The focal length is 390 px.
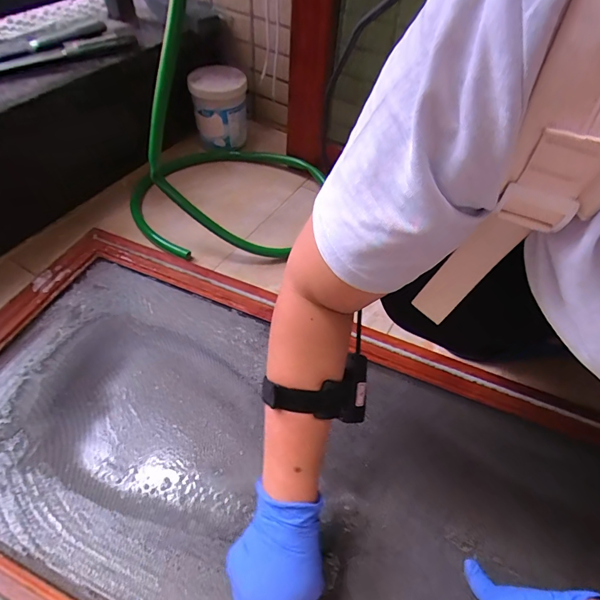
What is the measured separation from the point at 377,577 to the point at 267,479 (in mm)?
179

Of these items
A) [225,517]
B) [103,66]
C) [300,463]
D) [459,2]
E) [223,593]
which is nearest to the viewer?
[459,2]

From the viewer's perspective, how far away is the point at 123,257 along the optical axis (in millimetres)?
668

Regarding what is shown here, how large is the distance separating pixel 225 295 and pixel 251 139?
50.2 centimetres

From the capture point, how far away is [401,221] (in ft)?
0.699

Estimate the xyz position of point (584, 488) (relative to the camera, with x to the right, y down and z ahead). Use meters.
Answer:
(0.337, 0.224, 0.465)

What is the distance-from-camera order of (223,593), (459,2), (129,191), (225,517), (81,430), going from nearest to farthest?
(459,2) → (223,593) → (225,517) → (81,430) → (129,191)

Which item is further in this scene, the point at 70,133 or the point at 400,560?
the point at 70,133

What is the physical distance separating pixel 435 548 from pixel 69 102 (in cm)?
85.7

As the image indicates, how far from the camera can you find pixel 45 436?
19.23 inches

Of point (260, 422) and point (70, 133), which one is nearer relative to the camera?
point (260, 422)

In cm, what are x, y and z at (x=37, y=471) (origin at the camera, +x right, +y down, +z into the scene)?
(-30.9, 20.2, 46.2)

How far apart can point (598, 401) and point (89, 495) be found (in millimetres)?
639

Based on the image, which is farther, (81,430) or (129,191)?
(129,191)

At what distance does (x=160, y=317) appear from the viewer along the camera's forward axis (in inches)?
23.68

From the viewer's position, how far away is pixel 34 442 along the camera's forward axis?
0.485m

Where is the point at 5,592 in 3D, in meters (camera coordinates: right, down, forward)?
(-0.283, 0.282, 0.378)

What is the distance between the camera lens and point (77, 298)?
0.622 m

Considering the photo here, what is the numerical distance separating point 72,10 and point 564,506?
118.2 cm

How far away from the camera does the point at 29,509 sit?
0.436 meters

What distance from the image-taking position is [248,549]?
0.347m

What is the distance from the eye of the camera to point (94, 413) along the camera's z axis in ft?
1.672

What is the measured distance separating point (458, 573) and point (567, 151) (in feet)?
1.462
